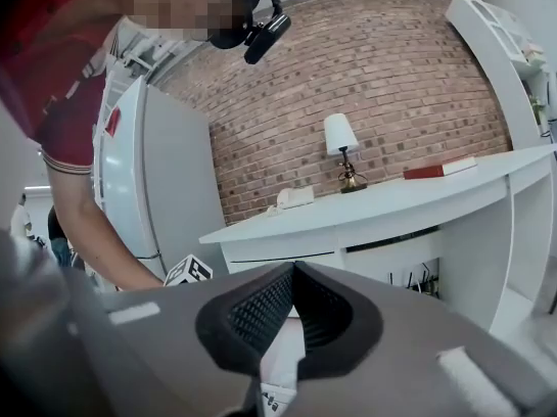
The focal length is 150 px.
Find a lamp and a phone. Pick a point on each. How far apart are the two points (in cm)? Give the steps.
Lamp: pixel (340, 141), depth ~ 67.1 cm
Phone: pixel (294, 198), depth ~ 69.1 cm
Gap in the image plane ~ 33.5 cm
Depth gap = 69.1 - 67.1 = 2.0 cm
Straight-line distance = sqrt(gap in the image plane**2 + depth gap**2) = sqrt(33.5**2 + 2.0**2) = 33.6 cm
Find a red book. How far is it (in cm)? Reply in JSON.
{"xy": [438, 170], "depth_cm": 36.9}
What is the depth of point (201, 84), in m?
1.071
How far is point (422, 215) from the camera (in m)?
0.290
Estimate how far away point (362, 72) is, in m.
0.787
